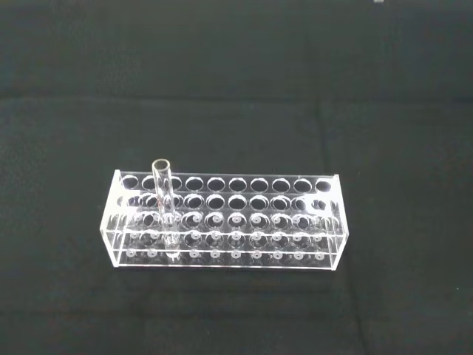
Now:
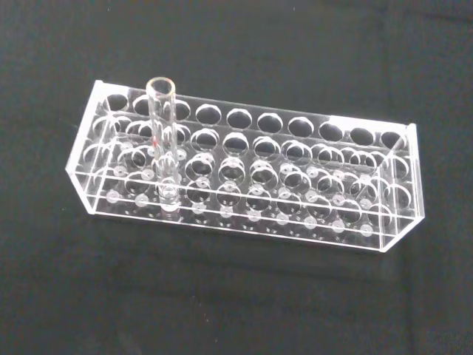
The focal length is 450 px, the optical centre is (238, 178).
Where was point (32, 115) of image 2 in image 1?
[66, 202]
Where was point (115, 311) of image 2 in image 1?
[140, 333]
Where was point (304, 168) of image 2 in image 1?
[267, 215]
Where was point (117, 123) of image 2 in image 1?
[132, 197]
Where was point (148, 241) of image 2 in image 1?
[160, 281]
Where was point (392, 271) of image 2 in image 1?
[342, 282]
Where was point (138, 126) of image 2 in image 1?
[146, 197]
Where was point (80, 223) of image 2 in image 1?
[107, 275]
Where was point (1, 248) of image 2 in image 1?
[52, 298]
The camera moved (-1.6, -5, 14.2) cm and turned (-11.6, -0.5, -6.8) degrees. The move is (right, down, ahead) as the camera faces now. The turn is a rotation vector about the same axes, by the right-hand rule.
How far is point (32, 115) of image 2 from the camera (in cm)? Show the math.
Same point in image 1: (66, 202)
Lens distortion: small
Corrected for the turn = (66, 202) rotated by (11.6, 0.5, 6.8) degrees = (72, 90)
Disparity in x = 72 − 32 = 40 px
Pixels from centre = 72 − 238 = -166 px
Depth = (focal length × move right − pixels from centre × move ahead) / disparity = (450 × (-1.6) − (-166) × 14.2) / 40 = (-720 − (-2357.2)) / 40 = 1637.2 / 40 = 40.9 cm
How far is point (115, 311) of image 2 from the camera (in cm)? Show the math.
Same point in image 1: (140, 333)
Lens distortion: small
Corrected for the turn = (140, 333) rotated by (11.6, 0.5, 6.8) degrees = (137, 225)
Disparity in y = 225 − 311 = -86 px
Pixels from centre = 225 − 178 = 47 px
Depth = (focal length × move down − pixels from centre × move ahead) / disparity = (450 × (-5) − 47 × 14.2) / (-86) = (-2250 − 667.4) / (-86) = -2917.4 / (-86) = 33.9 cm
